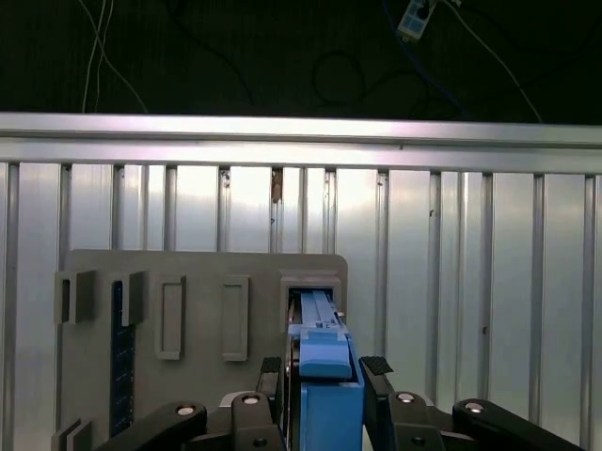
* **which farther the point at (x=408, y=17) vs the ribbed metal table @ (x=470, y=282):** the point at (x=408, y=17)
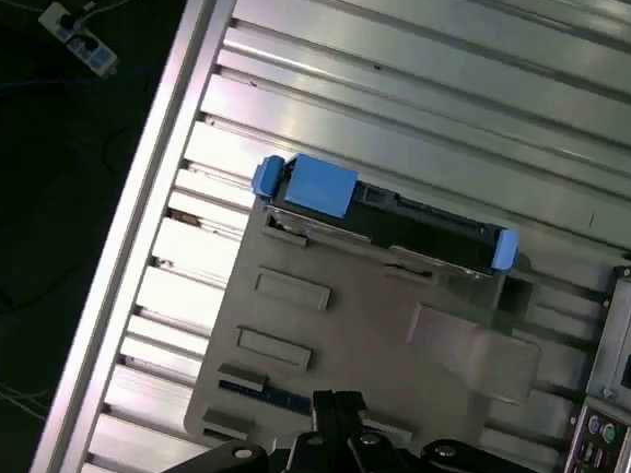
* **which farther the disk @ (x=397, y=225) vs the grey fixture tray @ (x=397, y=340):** the grey fixture tray
